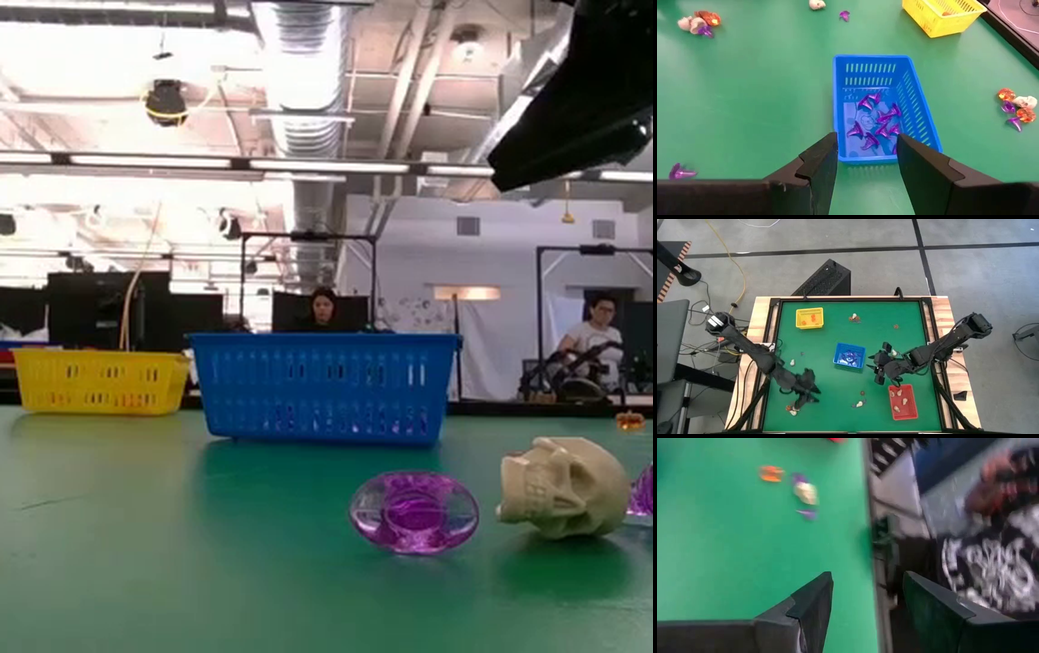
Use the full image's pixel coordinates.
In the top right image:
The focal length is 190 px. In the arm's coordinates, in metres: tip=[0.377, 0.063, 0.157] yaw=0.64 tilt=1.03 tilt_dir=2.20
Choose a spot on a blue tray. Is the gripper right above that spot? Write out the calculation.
Blue tray: pixel (884, 107)
Where the gripper would land: (857, 201)
Gap right in the image ≈ 0.042 m
Gap up in the image ≈ 0.128 m
Image right, in the arm's axes = (cos(yaw), sin(yaw)) = (cos(0.64), sin(0.64)) = (0.802, 0.597)
Image up, in the arm's axes = (-sin(yaw), cos(yaw)) = (-0.597, 0.802)
Move = gap right × image right + gap up × image up = 0.042 × (0.802, 0.597) + 0.128 × (-0.597, 0.802) = (-0.043, 0.128) m
Target = tip + move = (0.377, 0.063) + (-0.043, 0.128) = (0.334, 0.191) m
Distance to move = √((-0.043)² + 0.128²) = 0.135 m
Lined up (within 0.02 m)? 0.135 ≥ 0.02, so no
